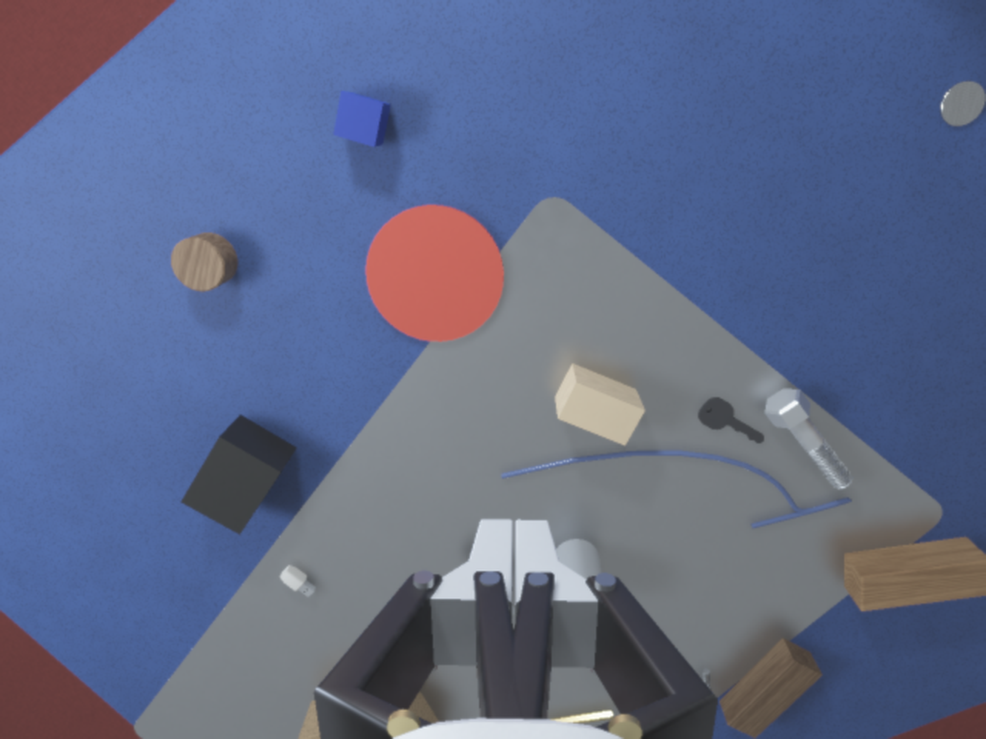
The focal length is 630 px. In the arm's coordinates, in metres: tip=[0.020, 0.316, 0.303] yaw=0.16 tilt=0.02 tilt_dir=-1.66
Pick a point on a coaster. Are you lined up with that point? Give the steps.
Coaster: at (435, 273)
Spot straight below the gripper: (517, 287)
Error right in the image ≈ -0.056 m
Error up in the image ≈ 0.011 m
Image right, in the arm's axes = (cos(yaw), sin(yaw)) = (cos(0.16), sin(0.16)) = (0.987, 0.159)
Image up, in the arm's axes = (-sin(yaw), cos(yaw)) = (-0.159, 0.987)
Move = error right · image right + error up · image up = -0.056 · (0.987, 0.159) + 0.011 · (-0.159, 0.987) = (-0.057, 0.002) m
Target = tip + move = (0.020, 0.316) + (-0.057, 0.002) = (-0.037, 0.318) m
Length of the move = √((-0.057)² + 0.002²) = 0.057 m
Lined up (within 0.02 m)? 0.057 ≥ 0.02, so no
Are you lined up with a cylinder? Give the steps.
Cylinder: at (204, 260)
Spot straight below the gripper: (517, 287)
Error right in the image ≈ -0.207 m
Error up in the image ≈ 0.023 m
Image right, in the arm's axes = (cos(yaw), sin(yaw)) = (cos(0.16), sin(0.16)) = (0.987, 0.159)
Image up, in the arm's axes = (-sin(yaw), cos(yaw)) = (-0.159, 0.987)
Move = error right · image right + error up · image up = -0.207 · (0.987, 0.159) + 0.023 · (-0.159, 0.987) = (-0.208, -0.010) m
Target = tip + move = (0.020, 0.316) + (-0.208, -0.010) = (-0.188, 0.306) m
Length of the move = √((-0.208)² + (-0.010)²) = 0.208 m
Lined up (within 0.02 m)? 0.208 ≥ 0.02, so no
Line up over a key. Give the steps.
Key: at (724, 417)
Spot straight below the gripper: (517, 287)
Error right in the image ≈ 0.154 m
Error up in the image ≈ -0.099 m
Image right, in the arm's axes = (cos(yaw), sin(yaw)) = (cos(0.16), sin(0.16)) = (0.987, 0.159)
Image up, in the arm's axes = (-sin(yaw), cos(yaw)) = (-0.159, 0.987)
Move = error right · image right + error up · image up = 0.154 · (0.987, 0.159) + (-0.099) · (-0.159, 0.987) = (0.168, -0.073) m
Target = tip + move = (0.020, 0.316) + (0.168, -0.073) = (0.188, 0.243) m
Length of the move = √(0.168² + (-0.073)²) = 0.183 m
Lined up to begin with (within 0.02 m)? 0.183 ≥ 0.02, so no
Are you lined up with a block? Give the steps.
Block: at (598, 404)
Spot straight below the gripper: (517, 287)
Error right in the image ≈ 0.056 m
Error up in the image ≈ -0.073 m
Image right, in the arm's axes = (cos(yaw), sin(yaw)) = (cos(0.16), sin(0.16)) = (0.987, 0.159)
Image up, in the arm's axes = (-sin(yaw), cos(yaw)) = (-0.159, 0.987)
Move = error right · image right + error up · image up = 0.056 · (0.987, 0.159) + (-0.073) · (-0.159, 0.987) = (0.067, -0.063) m
Target = tip + move = (0.020, 0.316) + (0.067, -0.063) = (0.087, 0.253) m
Length of the move = √(0.067² + (-0.063)²) = 0.092 m
Lined up (within 0.02 m)? 0.092 ≥ 0.02, so no
